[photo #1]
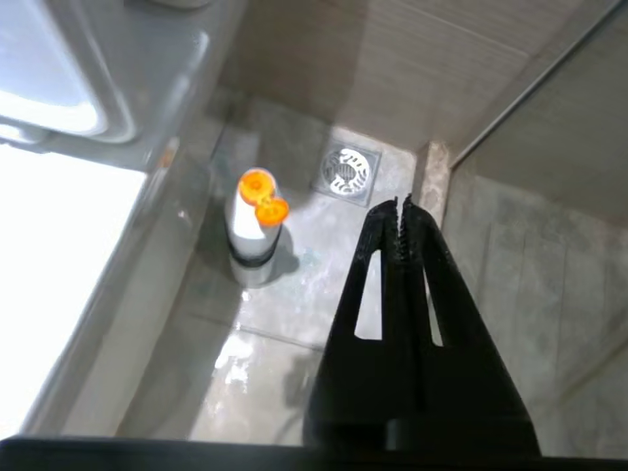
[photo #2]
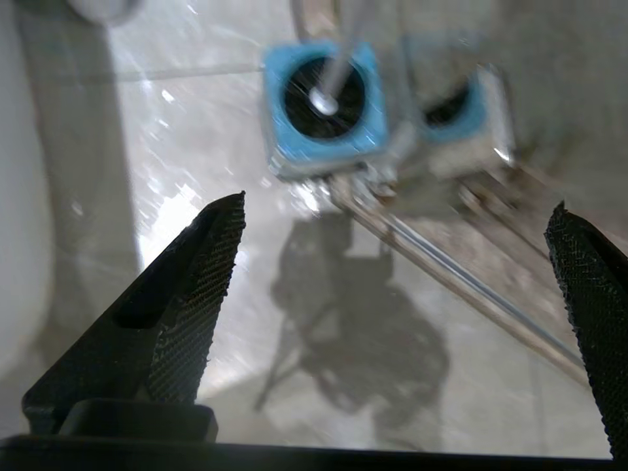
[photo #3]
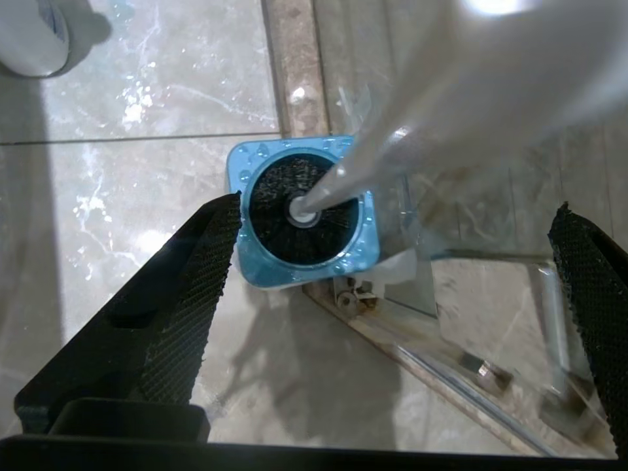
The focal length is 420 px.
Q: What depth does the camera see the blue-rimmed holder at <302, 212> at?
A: approx. 303 mm
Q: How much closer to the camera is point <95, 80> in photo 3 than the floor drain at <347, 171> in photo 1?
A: 273 mm
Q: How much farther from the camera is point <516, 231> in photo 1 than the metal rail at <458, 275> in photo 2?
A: 152 mm
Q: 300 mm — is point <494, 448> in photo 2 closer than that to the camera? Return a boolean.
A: false
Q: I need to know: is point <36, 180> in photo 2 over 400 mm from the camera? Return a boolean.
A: true
